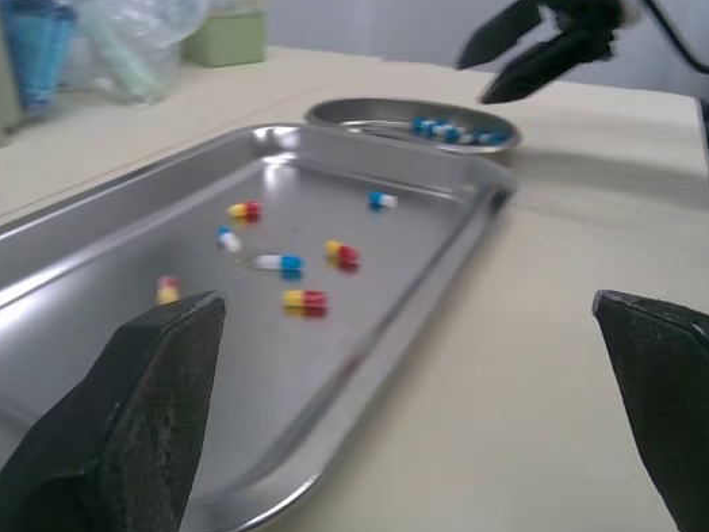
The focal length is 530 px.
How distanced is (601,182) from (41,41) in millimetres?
483

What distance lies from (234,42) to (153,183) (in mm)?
420

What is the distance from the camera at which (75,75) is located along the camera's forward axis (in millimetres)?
555

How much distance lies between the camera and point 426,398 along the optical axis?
0.20 meters

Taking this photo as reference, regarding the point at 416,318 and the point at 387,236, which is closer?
the point at 416,318

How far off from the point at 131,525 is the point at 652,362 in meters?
0.08

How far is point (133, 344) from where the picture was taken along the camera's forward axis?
72mm

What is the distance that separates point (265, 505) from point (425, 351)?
102 mm

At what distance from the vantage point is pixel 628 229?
0.32 meters

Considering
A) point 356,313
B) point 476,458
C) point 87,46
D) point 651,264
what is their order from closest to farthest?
point 476,458
point 356,313
point 651,264
point 87,46

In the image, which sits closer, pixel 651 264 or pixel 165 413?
pixel 165 413

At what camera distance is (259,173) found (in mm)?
390

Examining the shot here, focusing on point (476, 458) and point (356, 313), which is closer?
point (476, 458)

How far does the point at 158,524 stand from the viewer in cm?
6.9

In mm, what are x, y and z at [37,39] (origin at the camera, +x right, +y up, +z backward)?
(-278, 198, -465)

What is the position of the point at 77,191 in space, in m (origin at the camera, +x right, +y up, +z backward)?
(-0.185, 0.050, -0.359)

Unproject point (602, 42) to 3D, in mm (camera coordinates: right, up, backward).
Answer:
(160, 143, -333)

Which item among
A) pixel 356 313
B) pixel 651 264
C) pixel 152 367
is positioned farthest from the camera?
pixel 651 264

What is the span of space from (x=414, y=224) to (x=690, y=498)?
0.845ft

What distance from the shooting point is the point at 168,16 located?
0.60 m

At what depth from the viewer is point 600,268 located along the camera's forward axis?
28.0cm

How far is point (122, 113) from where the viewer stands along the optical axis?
511mm

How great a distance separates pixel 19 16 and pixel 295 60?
34.6 cm
